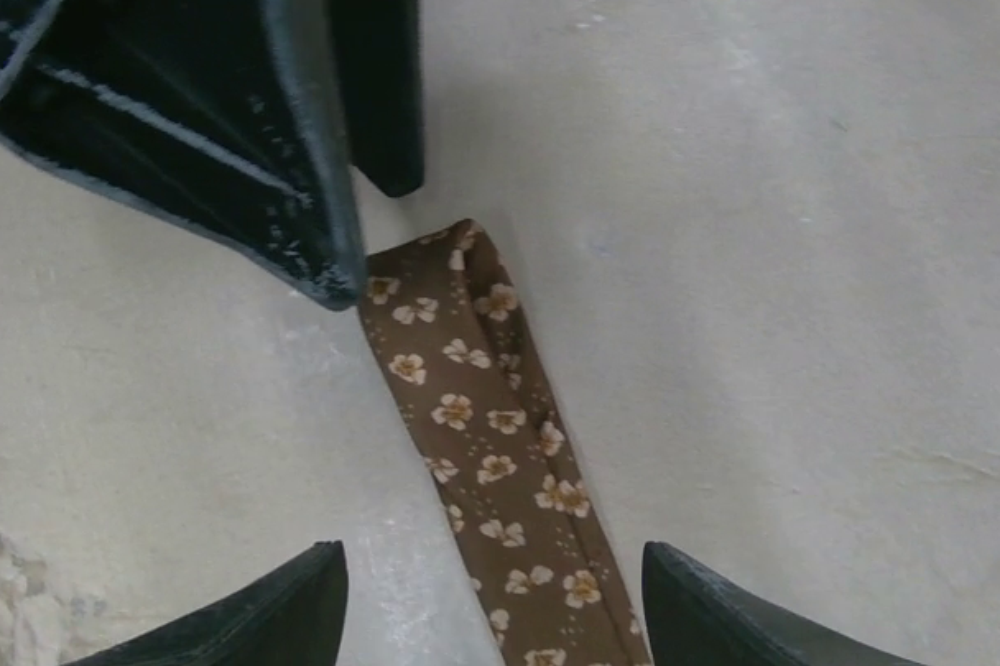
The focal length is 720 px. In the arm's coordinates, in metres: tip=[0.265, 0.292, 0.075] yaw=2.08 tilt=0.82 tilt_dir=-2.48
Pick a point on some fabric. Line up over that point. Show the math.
Fabric: pixel (439, 306)
Where the gripper would land: (521, 515)
Offset right in the image ~ -0.020 m
Offset up in the image ~ 0.057 m
Image right, in the arm's axes = (cos(yaw), sin(yaw)) = (cos(2.08), sin(2.08)) = (-0.487, 0.873)
Image up, in the arm's axes = (-sin(yaw), cos(yaw)) = (-0.873, -0.487)
Move = offset right * image right + offset up * image up = -0.020 * (-0.487, 0.873) + 0.057 * (-0.873, -0.487) = (-0.040, -0.045) m
New position = tip + move = (0.265, 0.292) + (-0.040, -0.045) = (0.225, 0.247) m
Length of the move = sqrt((-0.040)**2 + (-0.045)**2) = 0.060 m
Lined up before the move (within 0.02 m)? 0.060 >= 0.02, so no
